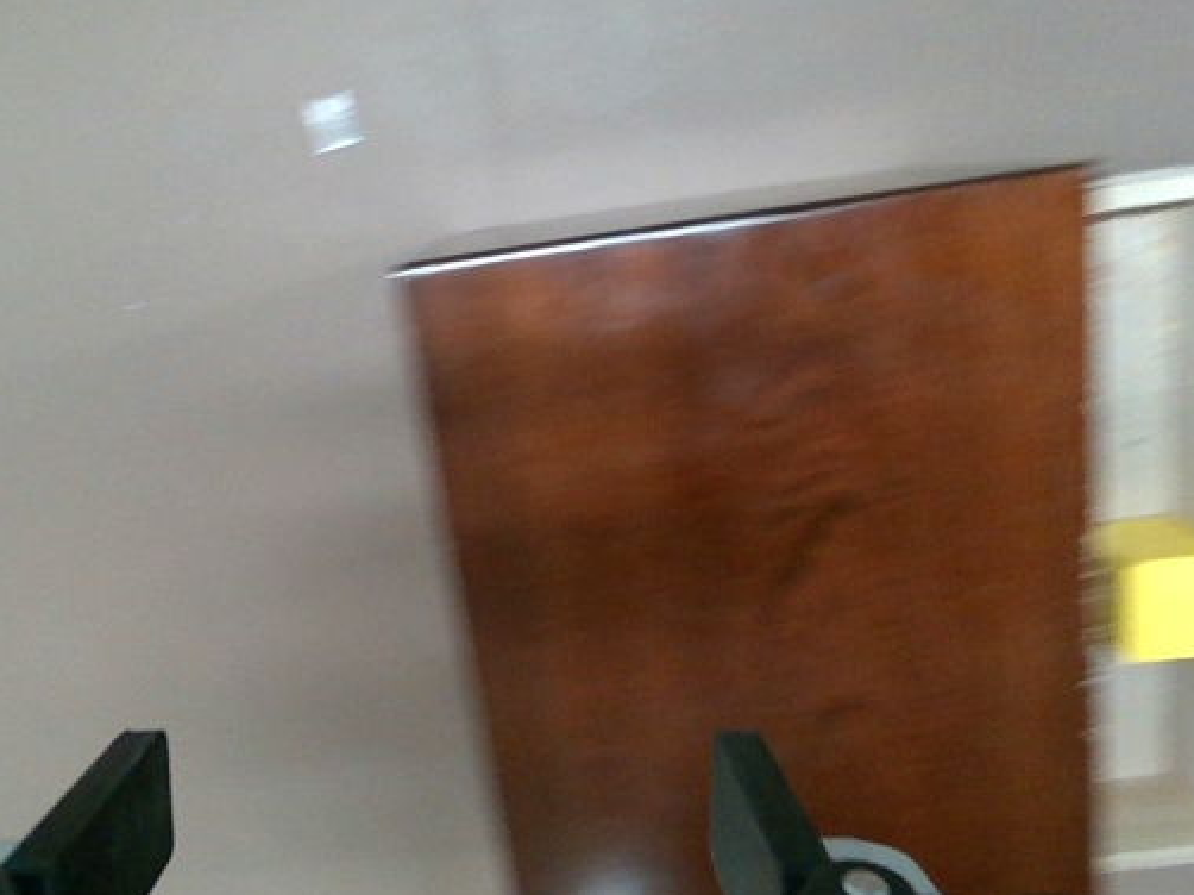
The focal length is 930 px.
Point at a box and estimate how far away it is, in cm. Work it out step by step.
Pixel: (757, 536)
Opposite edges: (465, 626), (1082, 537)
Size in the image = √((1082 - 465)² + (626 - 537)²) = 623 px
Actual size ≈ 24.5 cm
Depth = focal length · actual size / size in the image = 930 · 24.5 / 623 = 36.6 cm
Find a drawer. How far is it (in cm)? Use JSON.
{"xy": [1157, 301], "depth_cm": 53.5}
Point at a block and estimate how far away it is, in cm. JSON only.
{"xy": [1178, 601], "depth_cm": 52.9}
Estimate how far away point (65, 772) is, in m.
0.648
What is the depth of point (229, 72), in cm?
53.4
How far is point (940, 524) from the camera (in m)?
0.357
